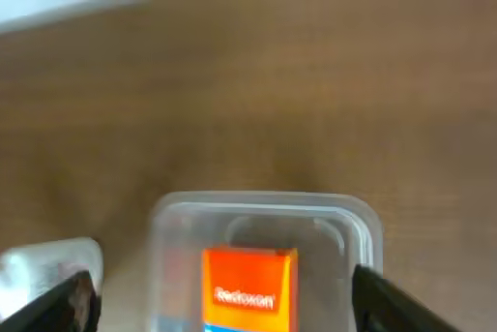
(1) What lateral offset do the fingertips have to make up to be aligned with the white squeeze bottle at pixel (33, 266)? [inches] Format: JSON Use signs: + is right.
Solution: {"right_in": -6.2}
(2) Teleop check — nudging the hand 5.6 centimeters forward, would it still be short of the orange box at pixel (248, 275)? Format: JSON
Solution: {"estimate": true}
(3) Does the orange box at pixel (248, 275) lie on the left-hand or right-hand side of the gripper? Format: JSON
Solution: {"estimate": "right"}
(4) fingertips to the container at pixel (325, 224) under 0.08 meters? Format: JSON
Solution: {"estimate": false}
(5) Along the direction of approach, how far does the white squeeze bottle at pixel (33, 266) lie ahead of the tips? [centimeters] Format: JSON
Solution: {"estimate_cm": 14.2}
